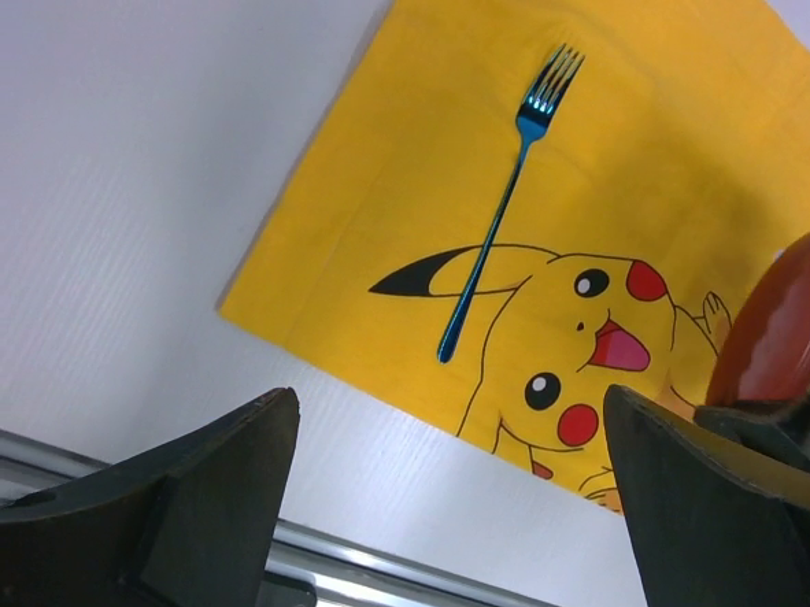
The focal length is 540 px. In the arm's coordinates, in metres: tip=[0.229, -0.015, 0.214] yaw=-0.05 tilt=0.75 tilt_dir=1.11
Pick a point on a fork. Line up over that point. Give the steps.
Fork: pixel (543, 96)
Where the gripper would land: (340, 304)
Gap right in the image ≈ 0.134 m
Gap up in the image ≈ 0.128 m
Image right, in the arm's axes = (cos(yaw), sin(yaw)) = (cos(-0.05), sin(-0.05)) = (0.999, -0.050)
Image up, in the arm's axes = (-sin(yaw), cos(yaw)) = (0.050, 0.999)
Move = gap right · image right + gap up · image up = 0.134 · (0.999, -0.050) + 0.128 · (0.050, 0.999) = (0.140, 0.121) m
Goal = tip + move = (0.229, -0.015) + (0.140, 0.121) = (0.369, 0.106) m
Distance to move = √(0.140² + 0.121²) = 0.185 m
Lined up before moving (within 0.02 m)? 0.185 ≥ 0.02, so no
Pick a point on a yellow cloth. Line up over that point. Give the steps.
Yellow cloth: pixel (705, 143)
Where the gripper would land: (340, 304)
Gap right in the image ≈ 0.268 m
Gap up in the image ≈ 0.106 m
Image right, in the arm's axes = (cos(yaw), sin(yaw)) = (cos(-0.05), sin(-0.05)) = (0.999, -0.050)
Image up, in the arm's axes = (-sin(yaw), cos(yaw)) = (0.050, 0.999)
Move = gap right · image right + gap up · image up = 0.268 · (0.999, -0.050) + 0.106 · (0.050, 0.999) = (0.273, 0.092) m
Goal = tip + move = (0.229, -0.015) + (0.273, 0.092) = (0.502, 0.077) m
Distance to move = √(0.273² + 0.092²) = 0.288 m
Lined up before moving (within 0.02 m)? 0.288 ≥ 0.02, so no
